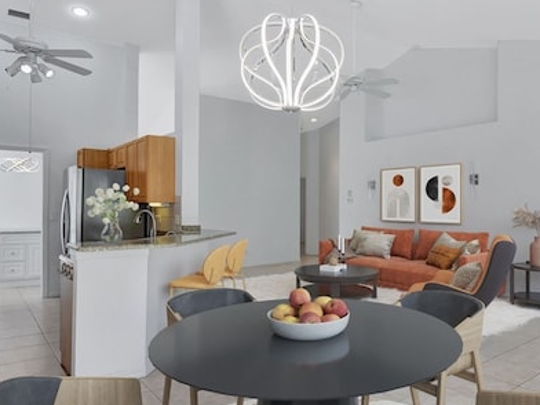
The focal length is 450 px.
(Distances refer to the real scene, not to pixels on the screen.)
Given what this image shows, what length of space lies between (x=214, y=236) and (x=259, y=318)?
2477 millimetres

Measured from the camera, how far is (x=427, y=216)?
22.2 ft

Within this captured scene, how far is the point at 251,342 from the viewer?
1.59m

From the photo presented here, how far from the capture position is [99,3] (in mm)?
6220

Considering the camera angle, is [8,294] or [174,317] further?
[8,294]

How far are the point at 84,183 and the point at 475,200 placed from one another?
533 centimetres

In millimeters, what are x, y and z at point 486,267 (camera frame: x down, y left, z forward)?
(540, -1788, 3455)

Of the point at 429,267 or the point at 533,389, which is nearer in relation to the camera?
the point at 533,389

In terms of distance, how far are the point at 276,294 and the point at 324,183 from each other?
5963 millimetres

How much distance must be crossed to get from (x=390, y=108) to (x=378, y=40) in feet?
4.06

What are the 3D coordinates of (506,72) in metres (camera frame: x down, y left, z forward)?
(-1.76, -3.18, 5.66)

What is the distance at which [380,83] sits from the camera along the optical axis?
5379mm

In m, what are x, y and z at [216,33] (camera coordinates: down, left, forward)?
(-2.41, 0.72, 6.65)

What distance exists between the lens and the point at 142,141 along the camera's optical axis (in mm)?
5746

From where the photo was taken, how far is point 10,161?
28.7ft

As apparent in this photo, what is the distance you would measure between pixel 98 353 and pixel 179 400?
27.7 inches

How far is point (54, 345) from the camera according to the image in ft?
14.6

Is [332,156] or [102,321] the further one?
[332,156]

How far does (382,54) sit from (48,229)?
19.2ft

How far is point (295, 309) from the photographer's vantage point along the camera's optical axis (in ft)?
5.60

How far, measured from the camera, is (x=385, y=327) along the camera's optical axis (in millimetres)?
1728

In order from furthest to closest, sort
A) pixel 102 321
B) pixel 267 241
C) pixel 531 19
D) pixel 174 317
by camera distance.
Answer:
1. pixel 267 241
2. pixel 531 19
3. pixel 102 321
4. pixel 174 317

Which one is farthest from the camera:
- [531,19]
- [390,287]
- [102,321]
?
[390,287]
